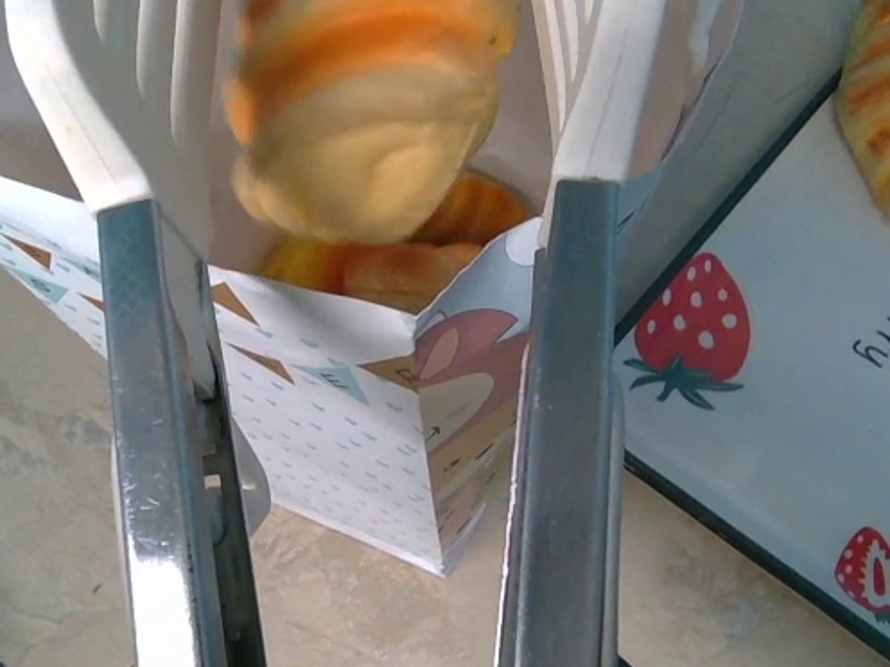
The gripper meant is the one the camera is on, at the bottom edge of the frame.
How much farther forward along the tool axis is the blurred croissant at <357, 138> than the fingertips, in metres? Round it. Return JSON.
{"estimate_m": 0.07}
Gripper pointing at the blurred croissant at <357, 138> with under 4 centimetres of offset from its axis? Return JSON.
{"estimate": false}
